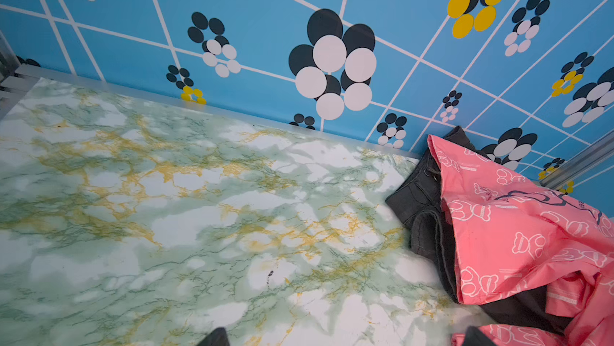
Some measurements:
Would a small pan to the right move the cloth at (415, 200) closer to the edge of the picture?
no
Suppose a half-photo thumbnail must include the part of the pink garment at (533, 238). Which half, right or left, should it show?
right
